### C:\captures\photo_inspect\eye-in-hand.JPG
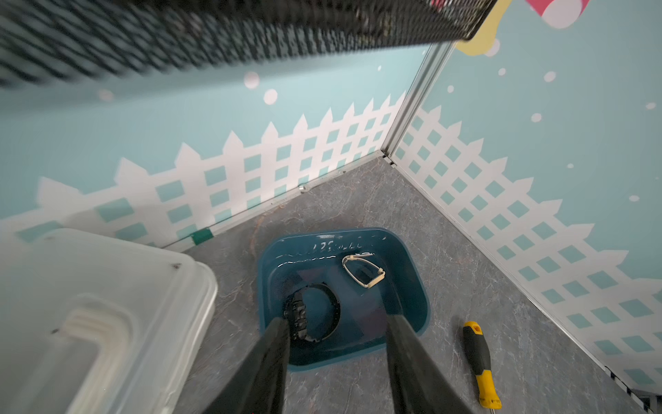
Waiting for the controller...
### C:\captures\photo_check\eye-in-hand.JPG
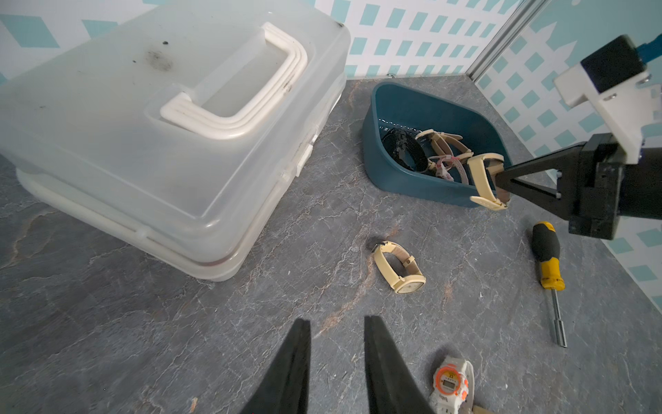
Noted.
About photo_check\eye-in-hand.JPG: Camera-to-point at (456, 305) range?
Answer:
around 29.9 cm
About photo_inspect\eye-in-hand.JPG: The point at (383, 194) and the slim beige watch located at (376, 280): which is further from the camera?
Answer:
the point at (383, 194)
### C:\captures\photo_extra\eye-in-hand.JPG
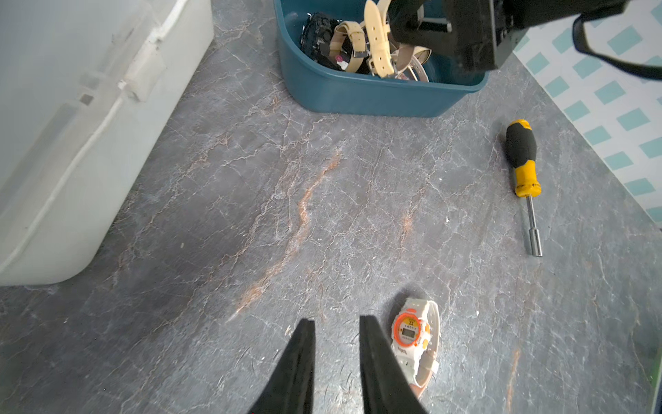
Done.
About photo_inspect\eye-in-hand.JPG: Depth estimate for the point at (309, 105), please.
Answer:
around 38.9 cm
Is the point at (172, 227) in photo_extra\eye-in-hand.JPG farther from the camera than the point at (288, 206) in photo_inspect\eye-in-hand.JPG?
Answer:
no
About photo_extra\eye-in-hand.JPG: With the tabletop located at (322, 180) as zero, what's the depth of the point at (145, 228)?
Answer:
around -5.9 cm
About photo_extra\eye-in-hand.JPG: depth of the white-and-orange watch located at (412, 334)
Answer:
around 19.0 cm
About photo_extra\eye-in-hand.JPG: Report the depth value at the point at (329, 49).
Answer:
around 24.5 cm
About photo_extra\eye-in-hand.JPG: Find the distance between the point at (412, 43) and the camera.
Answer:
around 22.4 cm
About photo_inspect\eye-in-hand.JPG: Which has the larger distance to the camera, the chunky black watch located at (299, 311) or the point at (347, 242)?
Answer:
the point at (347, 242)
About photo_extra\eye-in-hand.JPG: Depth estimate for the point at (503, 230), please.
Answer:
around 28.9 cm
